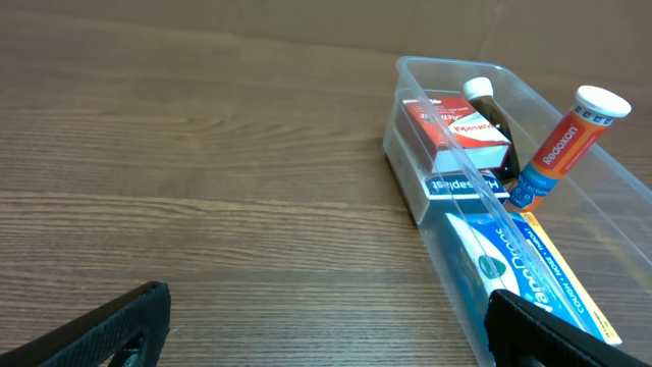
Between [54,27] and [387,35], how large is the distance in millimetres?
509

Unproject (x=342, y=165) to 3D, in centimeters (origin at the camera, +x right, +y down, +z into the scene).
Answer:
(1.6, -2.0, 35.1)

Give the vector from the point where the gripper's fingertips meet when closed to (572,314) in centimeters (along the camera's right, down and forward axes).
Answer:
(11.6, 2.7, 5.9)

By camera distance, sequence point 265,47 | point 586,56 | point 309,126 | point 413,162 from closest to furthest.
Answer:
point 413,162 < point 309,126 < point 265,47 < point 586,56

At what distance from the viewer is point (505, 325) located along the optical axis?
0.281 ft

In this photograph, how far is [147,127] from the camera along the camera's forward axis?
346 millimetres

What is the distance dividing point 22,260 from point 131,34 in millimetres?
395

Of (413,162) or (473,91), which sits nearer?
(413,162)

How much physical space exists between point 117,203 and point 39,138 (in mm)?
124

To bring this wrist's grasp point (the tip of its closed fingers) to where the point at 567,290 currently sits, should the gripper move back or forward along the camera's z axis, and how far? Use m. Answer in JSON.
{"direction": "forward", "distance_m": 0.073}

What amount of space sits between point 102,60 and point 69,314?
0.35 m

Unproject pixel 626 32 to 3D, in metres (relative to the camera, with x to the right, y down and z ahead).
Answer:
(0.547, -0.280, 0.602)

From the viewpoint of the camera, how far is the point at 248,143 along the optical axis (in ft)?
1.16

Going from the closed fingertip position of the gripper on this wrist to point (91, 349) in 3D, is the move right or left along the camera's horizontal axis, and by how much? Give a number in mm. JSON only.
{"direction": "left", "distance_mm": 46}

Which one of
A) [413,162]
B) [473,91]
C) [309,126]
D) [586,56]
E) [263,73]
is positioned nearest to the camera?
[413,162]

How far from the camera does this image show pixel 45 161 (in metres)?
0.29

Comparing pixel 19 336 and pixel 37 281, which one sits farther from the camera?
pixel 37 281

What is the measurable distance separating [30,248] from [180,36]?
0.39m

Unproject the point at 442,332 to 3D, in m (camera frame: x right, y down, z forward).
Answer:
(0.083, 0.106, 0.236)

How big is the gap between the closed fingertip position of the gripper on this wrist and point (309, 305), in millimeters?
151

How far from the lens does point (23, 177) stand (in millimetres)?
276

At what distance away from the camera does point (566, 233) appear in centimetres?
33.0

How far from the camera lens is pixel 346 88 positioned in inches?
18.59

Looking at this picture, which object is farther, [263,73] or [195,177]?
[263,73]

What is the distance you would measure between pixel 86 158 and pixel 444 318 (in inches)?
13.32

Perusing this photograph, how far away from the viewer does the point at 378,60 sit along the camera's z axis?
0.56 metres

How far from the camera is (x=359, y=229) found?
29.2 cm
